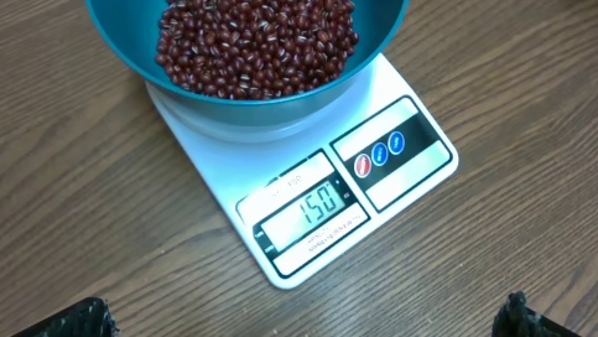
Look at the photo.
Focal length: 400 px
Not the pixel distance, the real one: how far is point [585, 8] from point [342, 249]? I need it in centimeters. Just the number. 29.8
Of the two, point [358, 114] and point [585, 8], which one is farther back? point [585, 8]
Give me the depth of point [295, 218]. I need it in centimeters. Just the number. 25.0
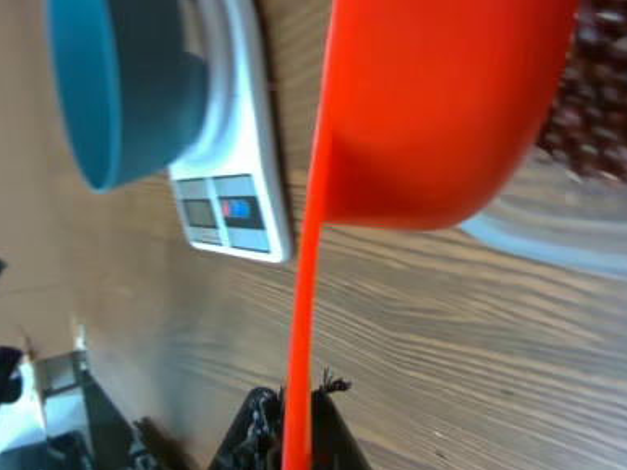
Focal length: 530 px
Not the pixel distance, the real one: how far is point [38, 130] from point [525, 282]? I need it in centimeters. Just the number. 103.5
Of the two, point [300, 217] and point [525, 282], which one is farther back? point [300, 217]
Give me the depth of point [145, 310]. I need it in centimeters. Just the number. 67.9
